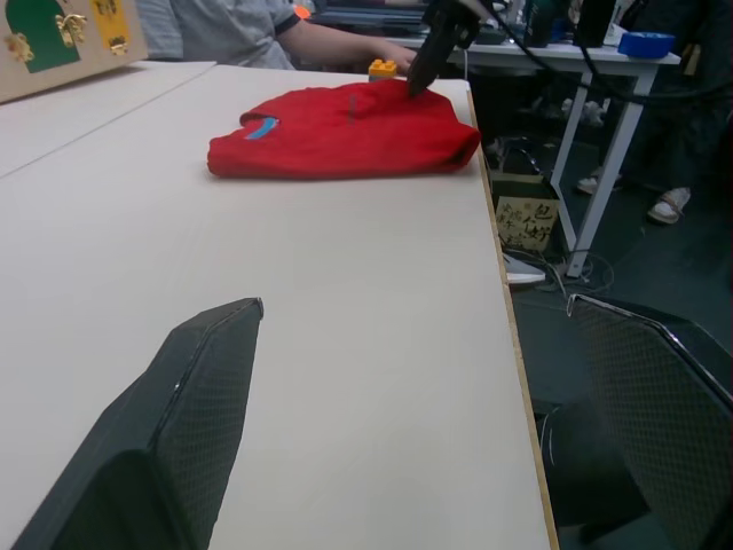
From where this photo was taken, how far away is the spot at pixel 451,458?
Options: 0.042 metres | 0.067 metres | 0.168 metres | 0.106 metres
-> 0.168 metres
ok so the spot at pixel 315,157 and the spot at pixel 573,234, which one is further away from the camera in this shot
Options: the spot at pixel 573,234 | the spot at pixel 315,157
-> the spot at pixel 573,234
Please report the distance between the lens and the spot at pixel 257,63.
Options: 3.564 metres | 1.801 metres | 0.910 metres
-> 0.910 metres
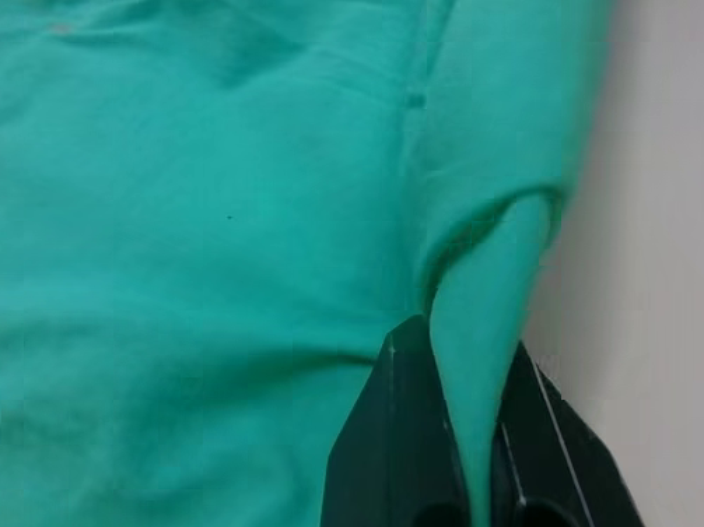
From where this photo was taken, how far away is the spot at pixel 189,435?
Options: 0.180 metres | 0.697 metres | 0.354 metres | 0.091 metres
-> 0.091 metres
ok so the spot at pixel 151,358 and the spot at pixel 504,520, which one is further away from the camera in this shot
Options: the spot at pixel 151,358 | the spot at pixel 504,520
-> the spot at pixel 151,358
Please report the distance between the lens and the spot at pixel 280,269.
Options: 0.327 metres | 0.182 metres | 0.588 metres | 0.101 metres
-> 0.101 metres
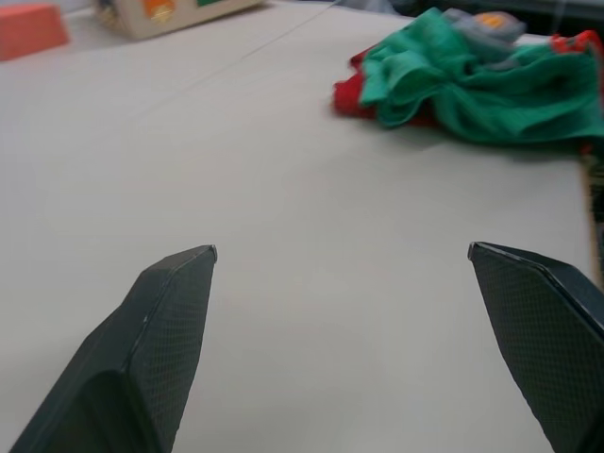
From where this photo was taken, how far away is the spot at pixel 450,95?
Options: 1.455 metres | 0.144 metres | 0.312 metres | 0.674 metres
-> 0.312 metres
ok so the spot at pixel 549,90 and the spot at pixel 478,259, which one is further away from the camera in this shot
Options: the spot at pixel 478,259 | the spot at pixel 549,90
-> the spot at pixel 549,90
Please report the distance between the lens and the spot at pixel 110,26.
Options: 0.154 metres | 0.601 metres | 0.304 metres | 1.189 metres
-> 0.601 metres
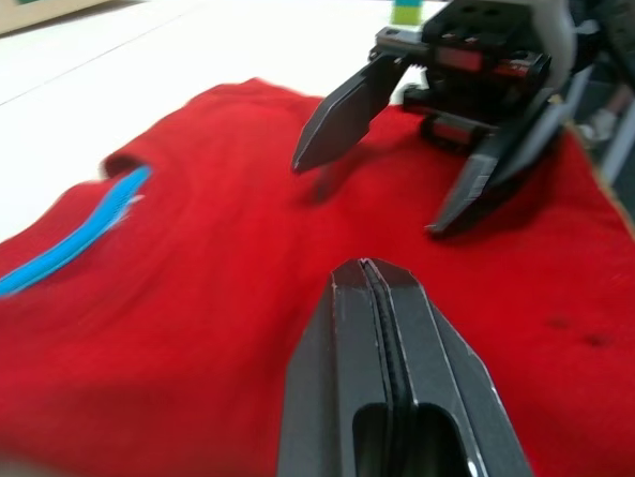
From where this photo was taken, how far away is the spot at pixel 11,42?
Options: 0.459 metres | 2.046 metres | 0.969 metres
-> 0.459 metres
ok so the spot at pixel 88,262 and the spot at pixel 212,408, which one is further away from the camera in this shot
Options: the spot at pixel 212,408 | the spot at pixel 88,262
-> the spot at pixel 88,262
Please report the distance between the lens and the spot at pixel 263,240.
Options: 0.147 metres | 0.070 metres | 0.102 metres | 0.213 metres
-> 0.147 metres
